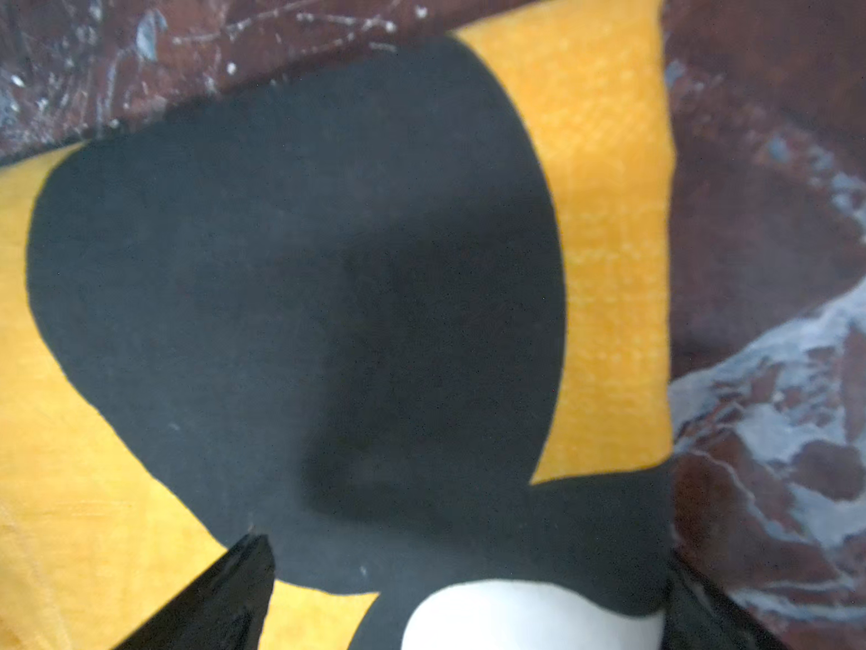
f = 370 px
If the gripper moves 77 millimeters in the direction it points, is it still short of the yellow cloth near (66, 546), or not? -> no
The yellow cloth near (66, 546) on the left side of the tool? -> yes
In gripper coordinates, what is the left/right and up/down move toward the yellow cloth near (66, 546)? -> left 154 millimeters, then down 48 millimeters
